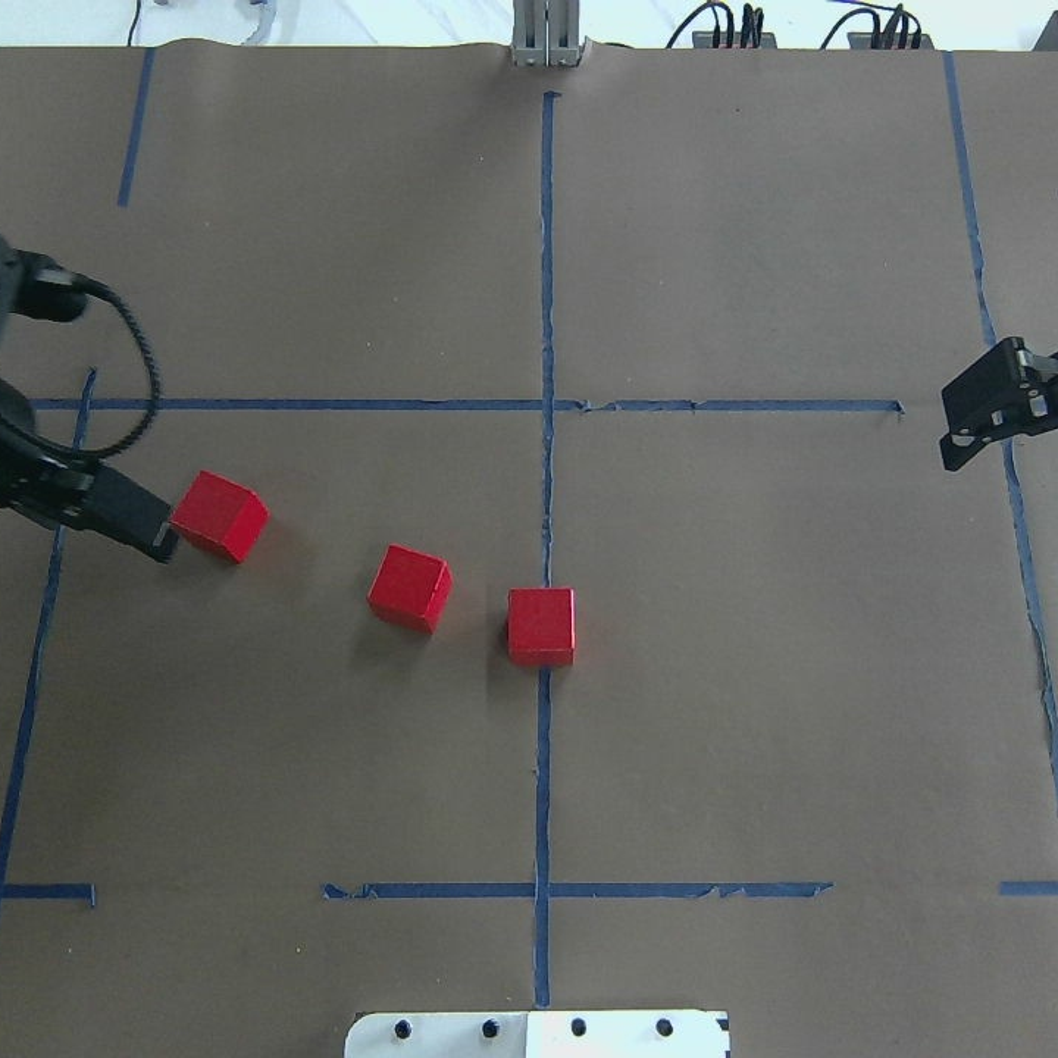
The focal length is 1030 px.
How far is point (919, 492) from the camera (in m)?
0.87
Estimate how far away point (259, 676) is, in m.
0.81
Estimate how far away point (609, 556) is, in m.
0.85
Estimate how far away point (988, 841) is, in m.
0.77
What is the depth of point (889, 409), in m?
0.90
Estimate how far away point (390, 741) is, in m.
0.79
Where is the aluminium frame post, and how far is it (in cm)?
(544, 33), 99.0 cm
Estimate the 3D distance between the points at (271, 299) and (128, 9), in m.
0.53
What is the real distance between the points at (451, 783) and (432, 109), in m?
0.66
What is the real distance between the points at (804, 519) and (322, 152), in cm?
57.5
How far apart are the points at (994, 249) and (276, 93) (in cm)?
71.2
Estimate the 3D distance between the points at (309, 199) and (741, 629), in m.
0.57
